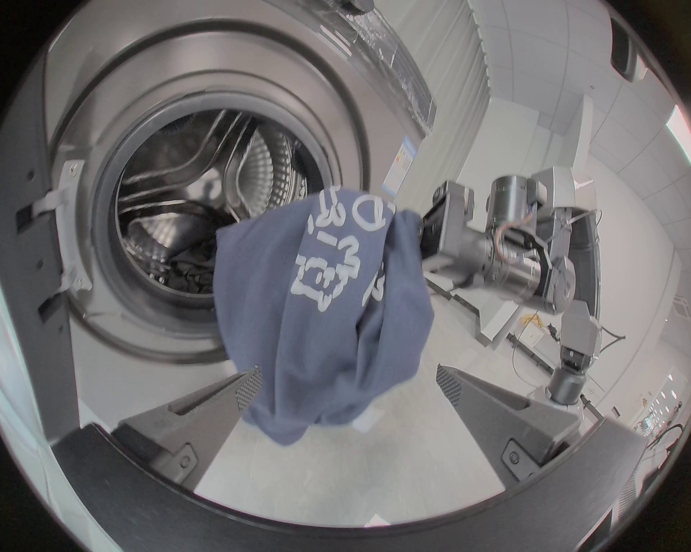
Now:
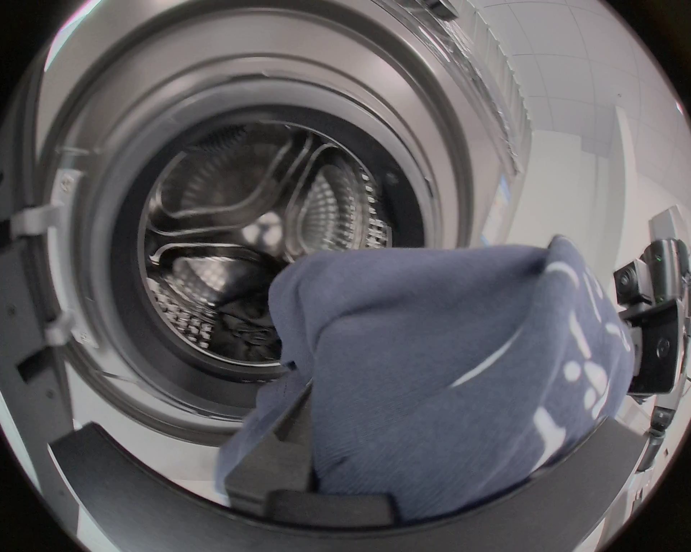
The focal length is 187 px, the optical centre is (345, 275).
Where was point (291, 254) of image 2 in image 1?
[231, 206]
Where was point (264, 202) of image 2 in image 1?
[206, 160]
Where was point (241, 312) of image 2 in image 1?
[191, 258]
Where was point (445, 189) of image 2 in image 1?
[340, 151]
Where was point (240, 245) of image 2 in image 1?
[185, 201]
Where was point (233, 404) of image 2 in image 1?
[192, 323]
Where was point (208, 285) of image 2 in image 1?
[158, 242]
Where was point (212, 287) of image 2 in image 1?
[161, 244]
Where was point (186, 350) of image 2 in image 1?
[152, 288]
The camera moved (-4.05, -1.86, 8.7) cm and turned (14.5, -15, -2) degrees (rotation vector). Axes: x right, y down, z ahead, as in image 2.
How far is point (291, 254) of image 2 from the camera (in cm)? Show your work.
In image 1: (231, 206)
Lens distortion: too large to triangulate
Estimated depth: about 41.4 cm
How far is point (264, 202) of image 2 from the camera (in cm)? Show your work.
In image 1: (206, 160)
Lens distortion: too large to triangulate
Estimated depth: about 33.4 cm
